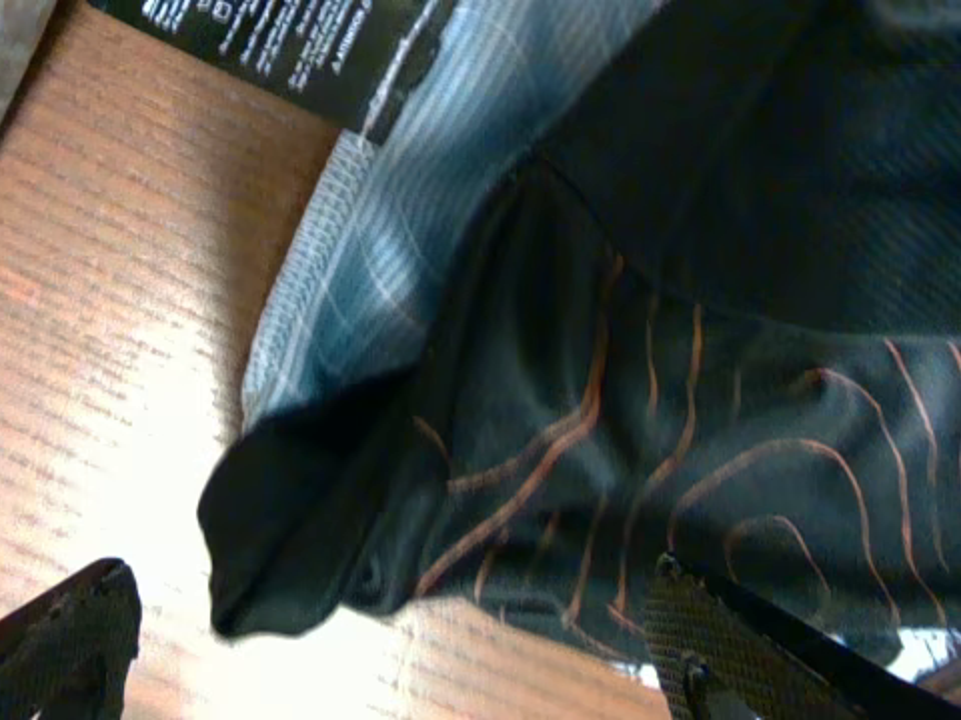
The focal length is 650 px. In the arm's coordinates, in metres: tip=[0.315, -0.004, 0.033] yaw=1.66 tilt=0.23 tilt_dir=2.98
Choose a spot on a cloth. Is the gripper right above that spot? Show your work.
Cloth: at (715, 383)
Where the gripper would land: (381, 524)
Offset right in the image ≈ 0.071 m
Offset up in the image ≈ 0.020 m
Image right, in the arm's axes = (cos(yaw), sin(yaw)) = (cos(1.66), sin(1.66)) = (-0.089, 0.996)
Image up, in the arm's axes = (-sin(yaw), cos(yaw)) = (-0.996, -0.089)
Move = offset right × image right + offset up × image up = 0.071 × (-0.089, 0.996) + 0.020 × (-0.996, -0.089) = (-0.026, 0.069) m
Goal = tip + move = (0.315, -0.004) + (-0.026, 0.069) = (0.289, 0.065) m
Distance to move = √((-0.026)² + 0.069²) = 0.074 m
Lined up (within 0.02 m)? 0.074 ≥ 0.02, so no
